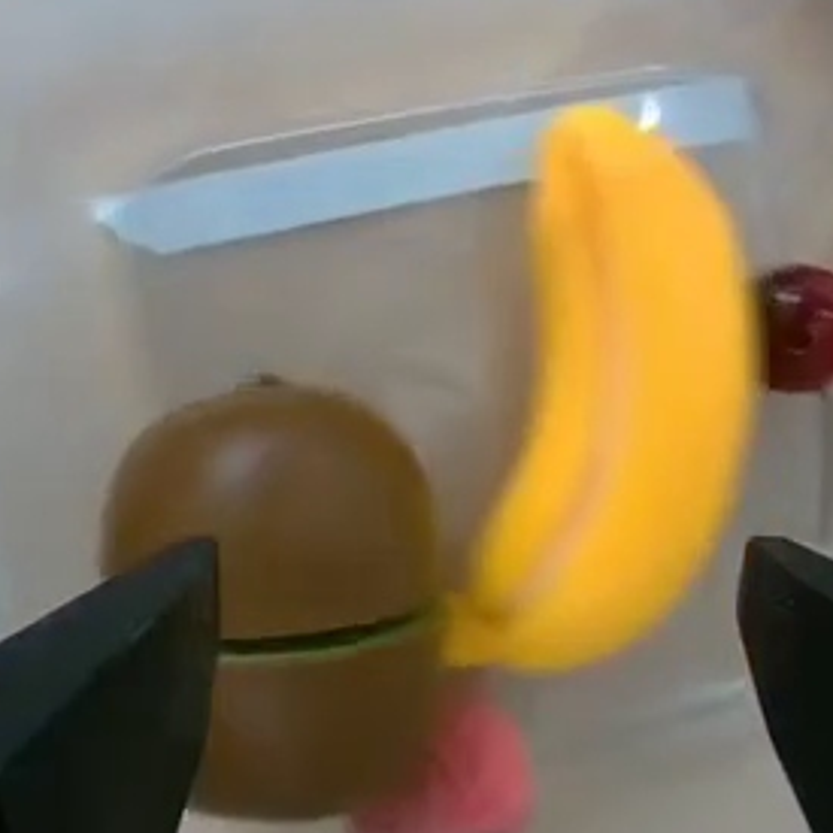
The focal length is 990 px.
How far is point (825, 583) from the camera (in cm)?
9.2
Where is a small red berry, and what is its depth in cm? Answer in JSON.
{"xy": [807, 328], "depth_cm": 17.3}
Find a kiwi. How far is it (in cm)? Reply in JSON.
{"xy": [271, 592], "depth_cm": 13.4}
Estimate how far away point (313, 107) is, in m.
0.180
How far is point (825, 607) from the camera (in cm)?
8.9
